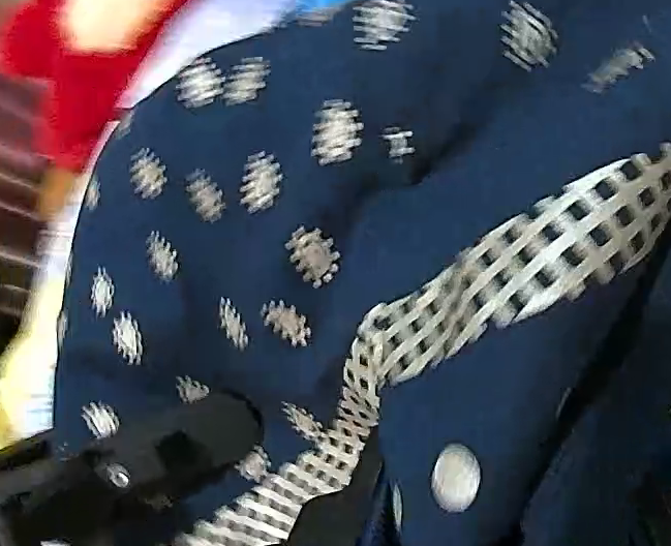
Less than 5.9 centimeters from the camera: is that where point (373,247) is?
A) No
B) Yes
A)
Point (292,199) or point (236,16): which one is farther away from the camera?
A) point (236,16)
B) point (292,199)
A)
the depth at point (160,516)?
A) 16 centimeters
B) 11 centimeters
A)
Depth to point (379,341), please.
A) 6 centimeters
B) 3 centimeters
C) 21 centimeters
D) 11 centimeters
D)
distance camera point (670,67)
A) 9 centimeters
B) 20 centimeters
C) 13 centimeters
A)
What distance is there between point (379,341) and point (47,405)?
A) 6 centimeters
B) 12 centimeters
C) 24 centimeters
C)
What is the depth value of point (47,405)?
A) 29 centimeters
B) 59 centimeters
A)
Measure point (160,516) to point (292,199), straight line.
A) 6 centimeters
B) 4 centimeters
C) 9 centimeters
C)
